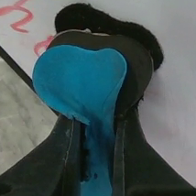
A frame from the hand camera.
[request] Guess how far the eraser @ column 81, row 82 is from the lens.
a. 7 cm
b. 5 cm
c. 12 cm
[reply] c
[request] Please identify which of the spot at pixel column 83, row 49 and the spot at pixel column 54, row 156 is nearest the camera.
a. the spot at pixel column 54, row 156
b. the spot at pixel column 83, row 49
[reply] a
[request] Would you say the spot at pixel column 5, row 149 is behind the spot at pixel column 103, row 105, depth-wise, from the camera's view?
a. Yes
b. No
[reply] a
